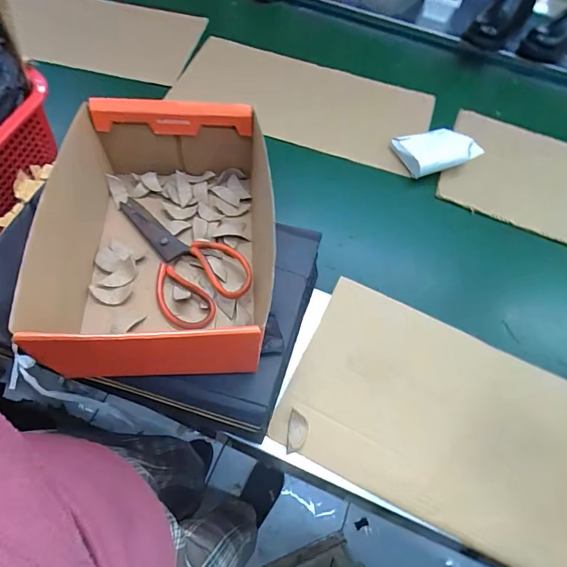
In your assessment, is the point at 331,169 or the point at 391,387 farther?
the point at 331,169

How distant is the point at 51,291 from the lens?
427 mm

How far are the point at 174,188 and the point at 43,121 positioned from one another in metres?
0.209

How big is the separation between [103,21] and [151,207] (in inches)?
27.00

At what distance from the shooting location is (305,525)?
3.522ft

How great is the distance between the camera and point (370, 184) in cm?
72.9

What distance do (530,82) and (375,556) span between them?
51.45 inches

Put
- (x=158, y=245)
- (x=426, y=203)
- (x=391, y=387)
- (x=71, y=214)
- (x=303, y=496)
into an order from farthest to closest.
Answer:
(x=303, y=496) → (x=426, y=203) → (x=391, y=387) → (x=158, y=245) → (x=71, y=214)

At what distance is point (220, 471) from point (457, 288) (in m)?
0.852

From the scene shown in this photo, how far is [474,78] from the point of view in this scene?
3.083ft

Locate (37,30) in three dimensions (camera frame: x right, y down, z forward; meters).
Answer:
(-0.632, -0.648, 0.971)

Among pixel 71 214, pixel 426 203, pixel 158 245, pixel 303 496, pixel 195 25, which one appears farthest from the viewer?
pixel 303 496

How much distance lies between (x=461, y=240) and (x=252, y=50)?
0.622 metres

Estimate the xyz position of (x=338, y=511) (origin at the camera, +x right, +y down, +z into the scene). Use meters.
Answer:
(0.157, 0.645, 1.071)

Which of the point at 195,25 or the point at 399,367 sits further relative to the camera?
the point at 195,25

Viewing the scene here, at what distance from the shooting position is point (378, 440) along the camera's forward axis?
0.477 m

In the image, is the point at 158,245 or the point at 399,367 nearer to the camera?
the point at 158,245

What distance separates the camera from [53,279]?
424 mm

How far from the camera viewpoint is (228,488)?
3.627 feet

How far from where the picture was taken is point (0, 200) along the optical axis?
0.508m

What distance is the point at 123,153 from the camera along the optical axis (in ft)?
1.638

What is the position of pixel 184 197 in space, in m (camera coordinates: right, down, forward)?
(-0.134, -0.117, 0.514)

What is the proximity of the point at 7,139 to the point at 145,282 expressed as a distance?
0.838ft
